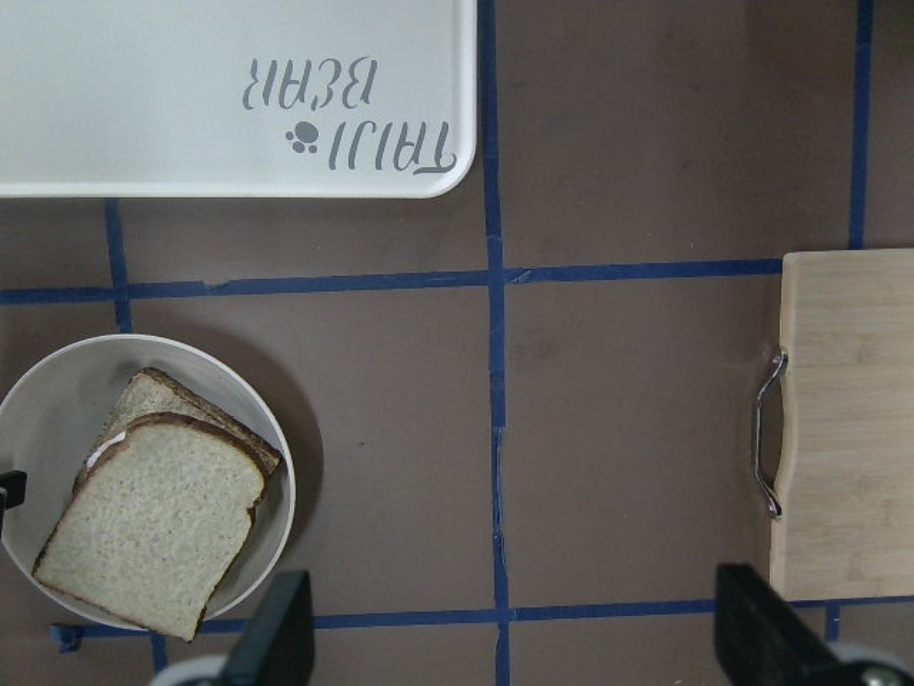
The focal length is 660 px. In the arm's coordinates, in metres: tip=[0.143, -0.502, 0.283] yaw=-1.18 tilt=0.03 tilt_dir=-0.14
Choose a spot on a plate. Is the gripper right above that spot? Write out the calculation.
Plate: at (54, 410)
Spot straight below the gripper: (473, 392)
Gap right in the image ~ -0.276 m
Gap up in the image ~ -0.005 m
Image right, in the arm's axes = (cos(yaw), sin(yaw)) = (cos(-1.18), sin(-1.18)) = (0.381, -0.925)
Image up, in the arm's axes = (-sin(yaw), cos(yaw)) = (0.925, 0.381)
Move = gap right * image right + gap up * image up = -0.276 * (0.381, -0.925) + (-0.005) * (0.925, 0.381) = (-0.110, 0.253) m
Goal = tip + move = (0.143, -0.502) + (-0.110, 0.253) = (0.033, -0.249) m
Length of the move = sqrt((-0.110)**2 + 0.253**2) = 0.276 m
Lined up (within 0.02 m)? 0.276 >= 0.02, so no
